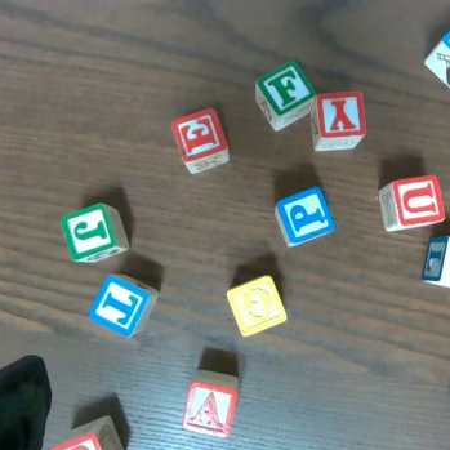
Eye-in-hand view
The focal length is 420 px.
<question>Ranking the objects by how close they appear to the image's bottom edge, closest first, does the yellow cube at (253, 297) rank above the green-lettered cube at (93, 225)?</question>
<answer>Yes.</answer>
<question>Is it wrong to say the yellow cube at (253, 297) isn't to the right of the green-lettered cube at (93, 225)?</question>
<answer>Yes.</answer>
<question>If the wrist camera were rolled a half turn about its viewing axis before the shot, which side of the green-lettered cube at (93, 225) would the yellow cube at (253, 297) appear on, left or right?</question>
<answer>Left.</answer>
